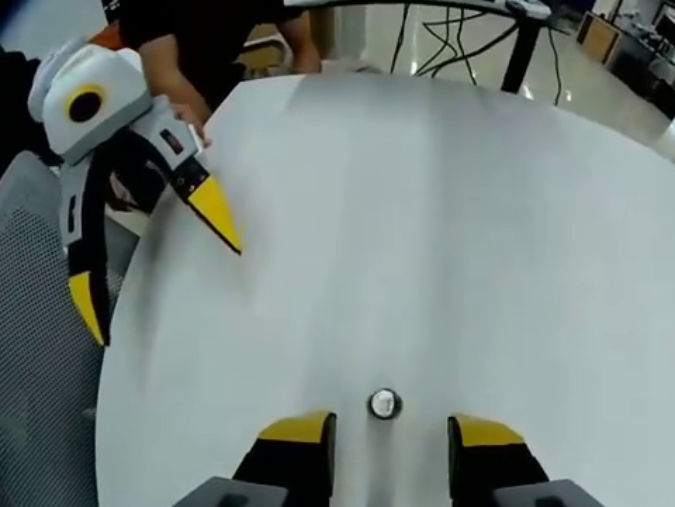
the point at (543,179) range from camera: 240 millimeters
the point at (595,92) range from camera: 1528 millimeters
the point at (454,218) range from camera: 223 millimeters
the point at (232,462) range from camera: 151 millimeters
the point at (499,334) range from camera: 174 millimeters
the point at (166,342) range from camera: 197 millimeters
